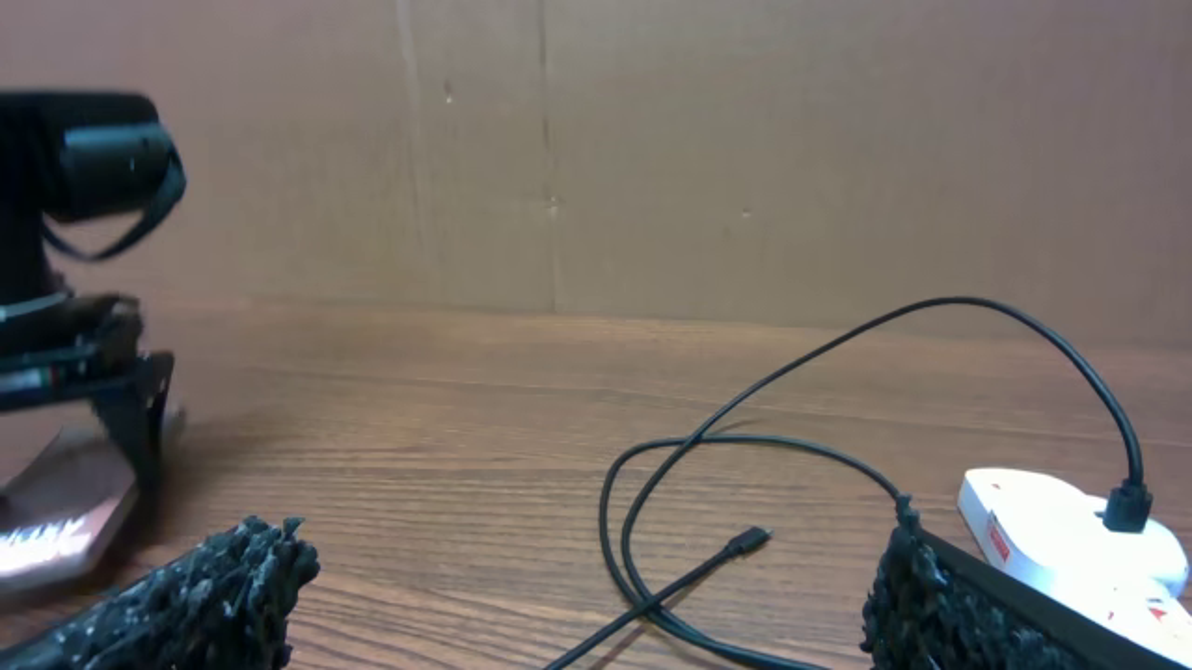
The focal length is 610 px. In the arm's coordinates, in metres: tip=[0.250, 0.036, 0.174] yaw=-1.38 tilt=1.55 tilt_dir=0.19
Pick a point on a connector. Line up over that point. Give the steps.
Connector: at (1127, 509)
Where the gripper would land: below the picture
Error right in the picture ≈ 0.233 m
Error up in the picture ≈ 0.133 m
Picture right, in the arm's axes = (cos(yaw), sin(yaw)) = (cos(-1.38), sin(-1.38)) = (0.190, -0.982)
Picture up, in the arm's axes = (-sin(yaw), cos(yaw)) = (0.982, 0.190)
Move = error right × picture right + error up × picture up = 0.233 × (0.190, -0.982) + 0.133 × (0.982, 0.190) = (0.175, -0.204) m
Target = tip + move = (0.250, 0.036) + (0.175, -0.204) = (0.425, -0.168) m
Distance to move = √(0.175² + (-0.204)²) = 0.269 m
Lined up already (within 0.02 m)? 0.269 ≥ 0.02, so no
